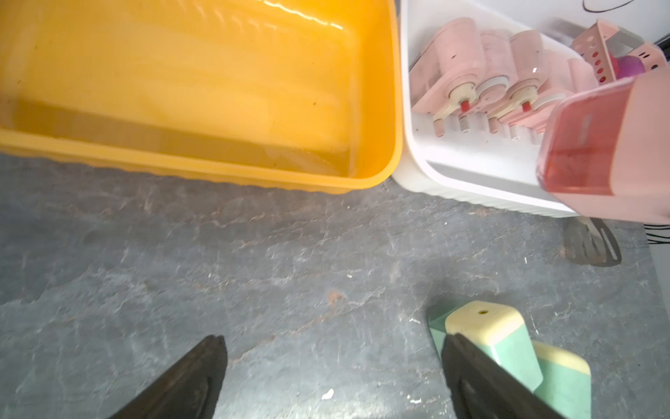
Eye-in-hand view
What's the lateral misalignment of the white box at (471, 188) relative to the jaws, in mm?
right by 140 mm

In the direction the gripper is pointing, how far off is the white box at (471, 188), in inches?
6.2 in

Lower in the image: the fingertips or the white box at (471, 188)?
the fingertips

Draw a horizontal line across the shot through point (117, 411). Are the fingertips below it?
no

